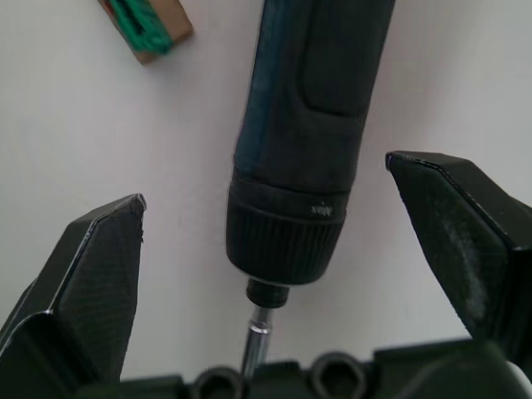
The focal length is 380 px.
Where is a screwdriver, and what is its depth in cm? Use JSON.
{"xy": [325, 104], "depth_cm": 9.4}
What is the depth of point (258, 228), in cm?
10.7
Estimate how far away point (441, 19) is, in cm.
10.9
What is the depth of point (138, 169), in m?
0.148
